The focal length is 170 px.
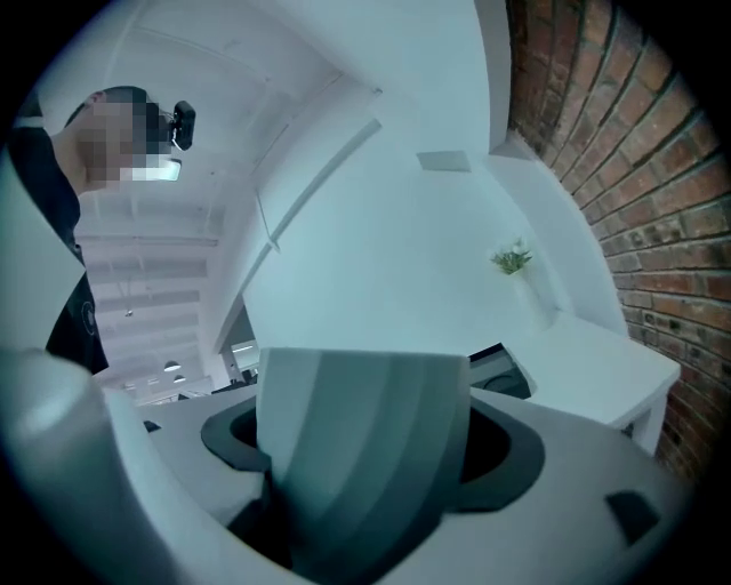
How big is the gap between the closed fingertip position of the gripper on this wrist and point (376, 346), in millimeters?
887

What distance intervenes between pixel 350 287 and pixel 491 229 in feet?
2.574

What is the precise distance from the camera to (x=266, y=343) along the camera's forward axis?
5.447 feet

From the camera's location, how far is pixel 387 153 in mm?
817

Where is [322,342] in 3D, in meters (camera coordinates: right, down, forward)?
(-0.316, 0.340, 1.186)

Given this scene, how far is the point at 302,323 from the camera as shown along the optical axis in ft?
4.238

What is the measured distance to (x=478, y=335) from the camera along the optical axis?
0.681 m

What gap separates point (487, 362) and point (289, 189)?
65.03 inches

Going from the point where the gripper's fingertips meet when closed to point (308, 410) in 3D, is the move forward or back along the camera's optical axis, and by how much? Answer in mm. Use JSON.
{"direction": "back", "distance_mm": 49}

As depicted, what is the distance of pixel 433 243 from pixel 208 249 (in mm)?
3939

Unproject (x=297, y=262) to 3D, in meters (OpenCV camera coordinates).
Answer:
(-0.533, -0.248, 1.260)

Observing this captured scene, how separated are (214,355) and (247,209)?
461.1 cm

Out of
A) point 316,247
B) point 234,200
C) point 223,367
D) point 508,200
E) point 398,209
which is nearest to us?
point 508,200

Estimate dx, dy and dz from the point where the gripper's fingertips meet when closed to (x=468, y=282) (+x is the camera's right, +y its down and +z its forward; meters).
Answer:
(0.451, -0.104, 0.582)

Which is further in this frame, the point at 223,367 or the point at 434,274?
the point at 223,367

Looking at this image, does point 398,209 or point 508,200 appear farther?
point 398,209

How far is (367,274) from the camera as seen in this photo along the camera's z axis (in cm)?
95.0

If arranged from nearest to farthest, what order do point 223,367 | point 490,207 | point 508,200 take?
point 508,200 → point 490,207 → point 223,367

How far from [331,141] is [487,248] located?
118.9cm

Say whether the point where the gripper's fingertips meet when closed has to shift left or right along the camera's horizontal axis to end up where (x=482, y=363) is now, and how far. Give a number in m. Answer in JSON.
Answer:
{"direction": "right", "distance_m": 0.412}

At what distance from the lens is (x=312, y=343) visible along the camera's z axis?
1.247m

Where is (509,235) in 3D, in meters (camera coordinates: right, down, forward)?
(0.579, -0.237, 0.561)

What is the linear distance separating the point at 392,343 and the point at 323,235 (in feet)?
2.635

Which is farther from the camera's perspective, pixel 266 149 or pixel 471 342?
pixel 266 149

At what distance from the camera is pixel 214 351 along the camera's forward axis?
353.7cm

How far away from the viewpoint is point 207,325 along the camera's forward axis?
3376 mm

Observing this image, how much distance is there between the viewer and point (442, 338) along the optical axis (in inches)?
30.15
